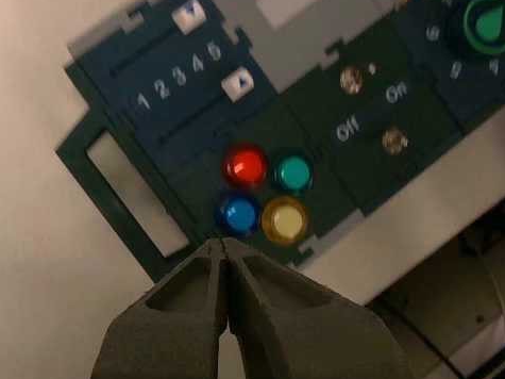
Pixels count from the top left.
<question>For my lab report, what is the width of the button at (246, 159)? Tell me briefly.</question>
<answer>Just about 2.9 centimetres.</answer>
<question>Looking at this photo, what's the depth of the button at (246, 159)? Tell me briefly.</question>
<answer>Estimated at 30.9 centimetres.</answer>
